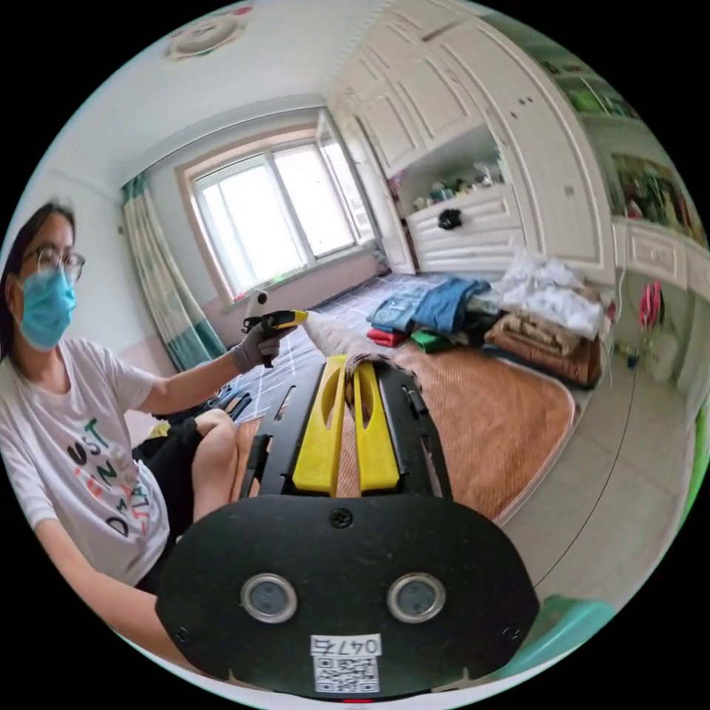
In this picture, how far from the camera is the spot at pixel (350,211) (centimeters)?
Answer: 211.2 centimeters
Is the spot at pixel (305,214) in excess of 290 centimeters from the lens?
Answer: No
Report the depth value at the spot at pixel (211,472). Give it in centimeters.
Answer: 45.3 centimeters
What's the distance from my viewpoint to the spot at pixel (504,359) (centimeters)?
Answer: 58.4 centimeters
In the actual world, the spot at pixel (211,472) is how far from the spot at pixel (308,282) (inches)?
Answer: 80.6 inches
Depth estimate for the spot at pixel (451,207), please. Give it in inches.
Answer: 44.9 inches
